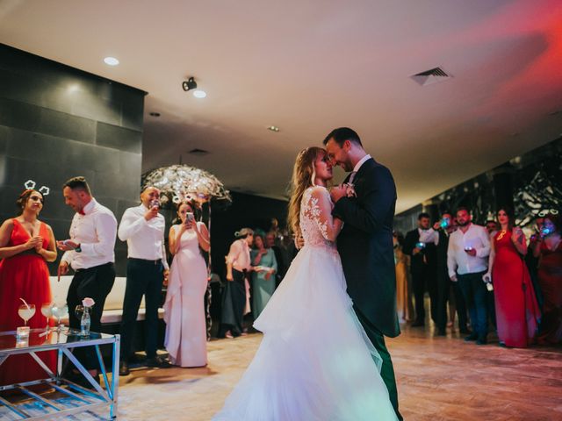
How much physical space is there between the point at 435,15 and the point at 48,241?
4032 mm

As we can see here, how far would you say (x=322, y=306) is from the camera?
2105 millimetres

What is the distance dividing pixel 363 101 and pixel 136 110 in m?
3.00

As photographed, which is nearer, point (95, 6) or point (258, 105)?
point (95, 6)

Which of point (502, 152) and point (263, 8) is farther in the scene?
point (502, 152)

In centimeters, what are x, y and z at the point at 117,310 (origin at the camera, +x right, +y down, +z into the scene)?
(-173, 106, 442)

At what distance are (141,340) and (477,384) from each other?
337cm

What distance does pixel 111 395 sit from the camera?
2.69 metres

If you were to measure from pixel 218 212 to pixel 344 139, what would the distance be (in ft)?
29.4

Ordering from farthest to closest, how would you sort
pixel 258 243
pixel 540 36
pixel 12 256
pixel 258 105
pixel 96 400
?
1. pixel 258 243
2. pixel 258 105
3. pixel 540 36
4. pixel 12 256
5. pixel 96 400

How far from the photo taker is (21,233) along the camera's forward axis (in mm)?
3518

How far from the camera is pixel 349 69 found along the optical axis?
4.81 metres

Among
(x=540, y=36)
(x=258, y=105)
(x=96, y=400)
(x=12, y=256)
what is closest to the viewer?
(x=96, y=400)

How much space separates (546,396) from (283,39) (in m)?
3.76

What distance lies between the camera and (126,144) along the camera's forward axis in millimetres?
5160

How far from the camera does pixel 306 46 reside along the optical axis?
4.30 metres

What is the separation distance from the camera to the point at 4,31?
4035 mm

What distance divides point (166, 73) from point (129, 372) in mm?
3271

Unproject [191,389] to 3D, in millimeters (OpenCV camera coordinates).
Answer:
(-698, 1406, 3270)

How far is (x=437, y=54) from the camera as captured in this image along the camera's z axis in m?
4.52

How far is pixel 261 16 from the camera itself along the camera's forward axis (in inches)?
149

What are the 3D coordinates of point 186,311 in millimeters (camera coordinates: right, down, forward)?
(-942, 1012, 4168)

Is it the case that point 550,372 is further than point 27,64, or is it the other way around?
point 27,64
